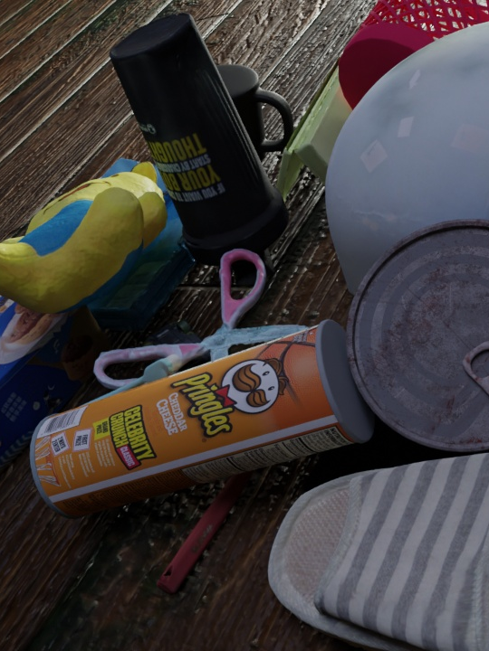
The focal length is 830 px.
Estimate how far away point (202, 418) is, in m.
0.496
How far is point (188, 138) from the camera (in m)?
0.649
